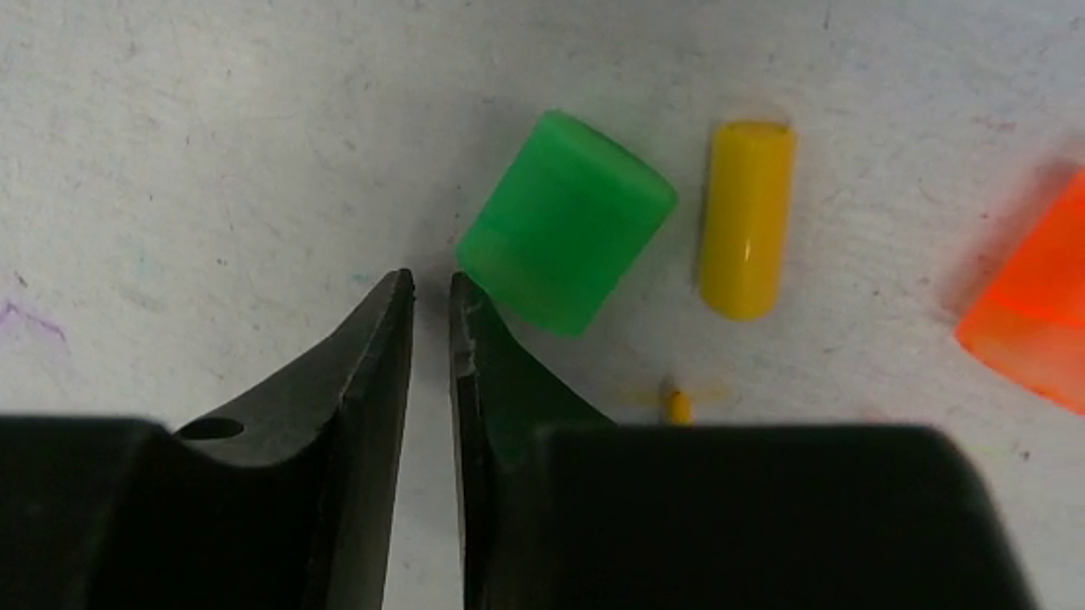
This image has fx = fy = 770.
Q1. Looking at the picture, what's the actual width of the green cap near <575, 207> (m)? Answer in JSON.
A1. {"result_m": 0.026}

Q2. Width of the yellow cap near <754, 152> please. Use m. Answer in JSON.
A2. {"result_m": 0.012}

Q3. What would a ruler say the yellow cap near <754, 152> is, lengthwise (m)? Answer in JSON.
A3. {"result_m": 0.032}

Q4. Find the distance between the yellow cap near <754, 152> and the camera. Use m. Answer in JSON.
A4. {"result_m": 0.116}

